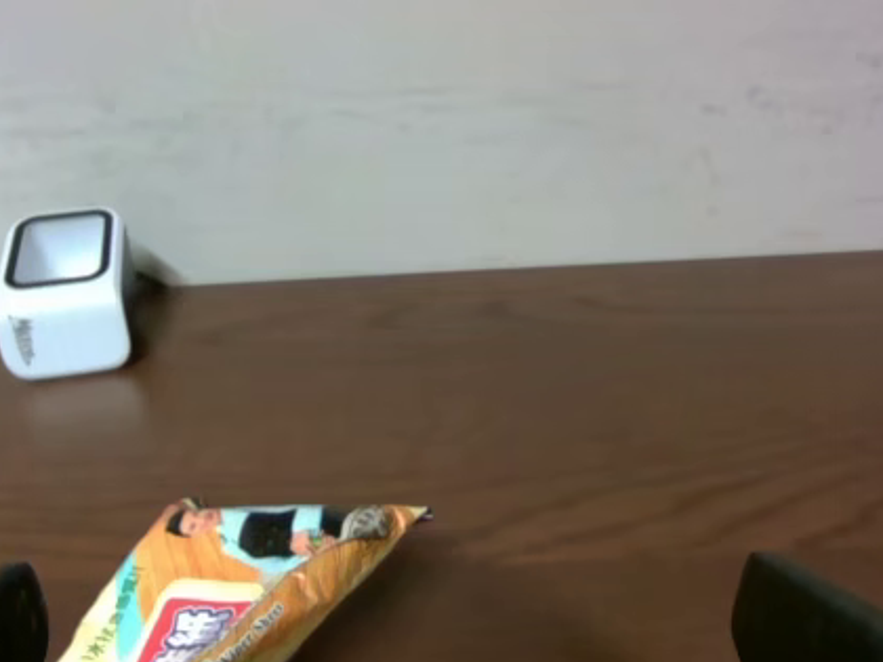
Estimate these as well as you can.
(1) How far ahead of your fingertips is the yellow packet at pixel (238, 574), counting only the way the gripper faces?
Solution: 12.7 cm
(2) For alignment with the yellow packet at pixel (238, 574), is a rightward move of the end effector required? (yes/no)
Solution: No
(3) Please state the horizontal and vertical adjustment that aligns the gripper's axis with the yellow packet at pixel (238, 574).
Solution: 5.3 cm to the left, 10.1 cm down
